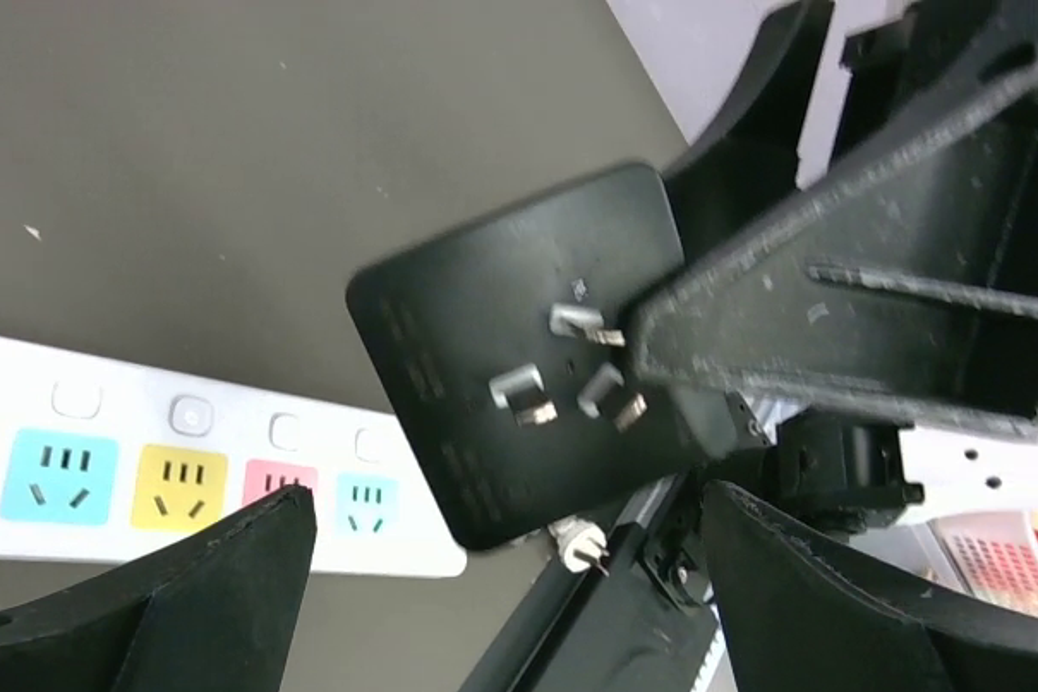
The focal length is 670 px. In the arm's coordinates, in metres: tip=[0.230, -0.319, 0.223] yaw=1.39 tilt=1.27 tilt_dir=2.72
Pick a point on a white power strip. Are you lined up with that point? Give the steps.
White power strip: at (83, 455)
Going straight down, the gripper lands at: (505, 499)
Error right in the picture ≈ -0.070 m
Error up in the picture ≈ 0.034 m
Picture right, in the arm's axes = (cos(yaw), sin(yaw)) = (cos(1.39), sin(1.39)) = (0.180, 0.984)
Picture up, in the arm's axes = (-sin(yaw), cos(yaw)) = (-0.984, 0.180)
Move = error right × picture right + error up × picture up = -0.070 × (0.180, 0.984) + 0.034 × (-0.984, 0.180) = (-0.046, -0.063) m
Goal = tip + move = (0.230, -0.319) + (-0.046, -0.063) = (0.184, -0.382) m
Length of the move = √((-0.046)² + (-0.063)²) = 0.078 m
Lined up (within 0.02 m)? 0.078 ≥ 0.02, so no
